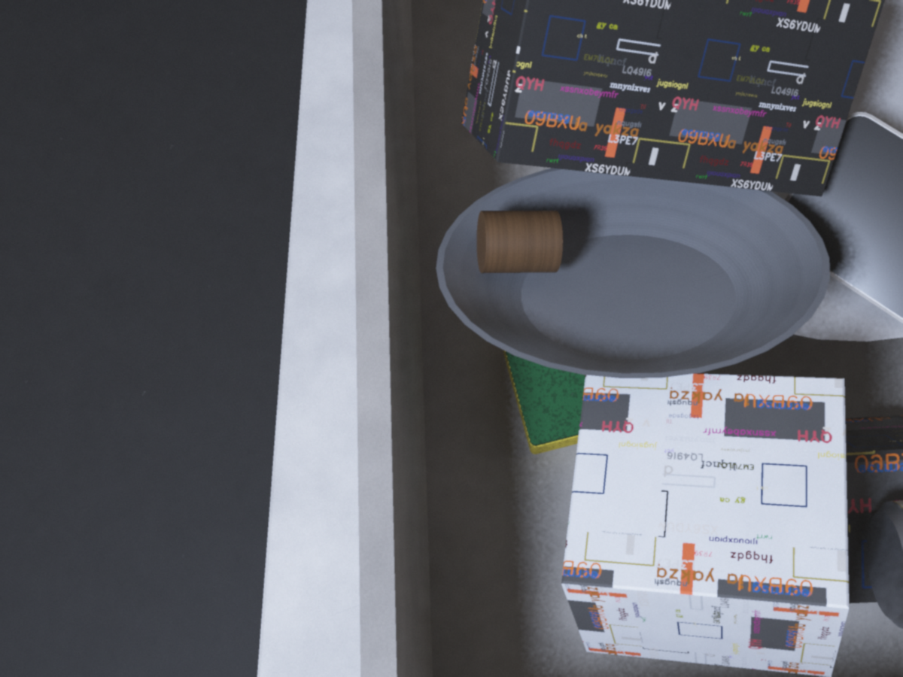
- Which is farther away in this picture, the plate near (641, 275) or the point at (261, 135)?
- The point at (261, 135)
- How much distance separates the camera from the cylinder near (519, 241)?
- Approx. 47.7cm
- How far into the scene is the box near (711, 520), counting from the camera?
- Approx. 39.5cm
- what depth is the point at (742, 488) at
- Approx. 39.9cm
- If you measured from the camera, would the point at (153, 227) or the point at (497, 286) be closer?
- The point at (497, 286)
